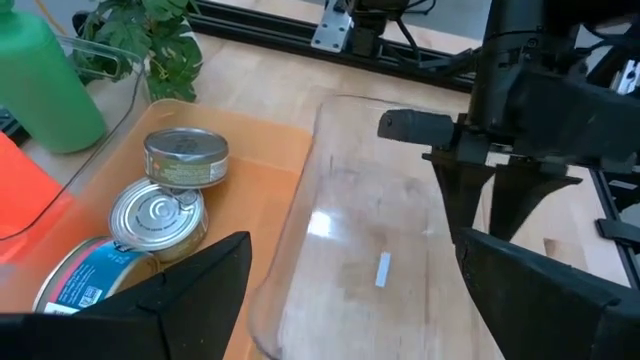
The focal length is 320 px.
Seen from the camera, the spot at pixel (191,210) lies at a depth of 0.32 meters.
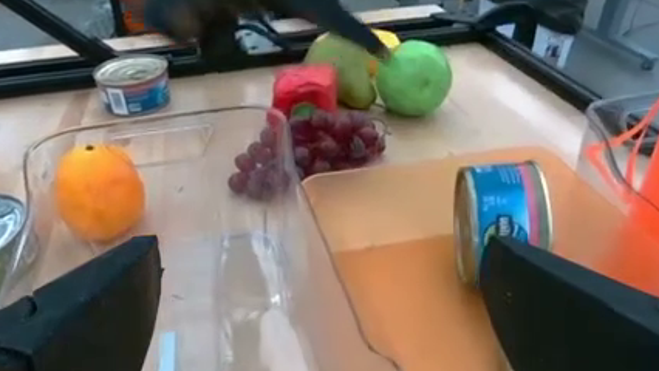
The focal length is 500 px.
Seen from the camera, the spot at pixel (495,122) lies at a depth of 0.54 meters.
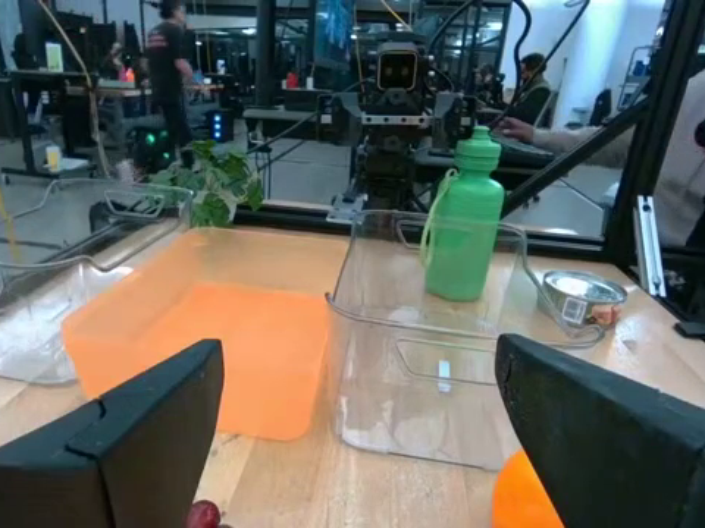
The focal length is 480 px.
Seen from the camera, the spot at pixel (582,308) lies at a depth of 0.52 meters.
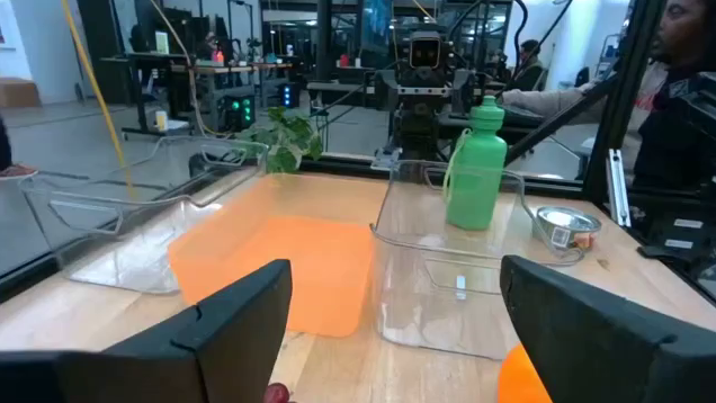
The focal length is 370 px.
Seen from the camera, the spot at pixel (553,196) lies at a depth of 0.72 meters.
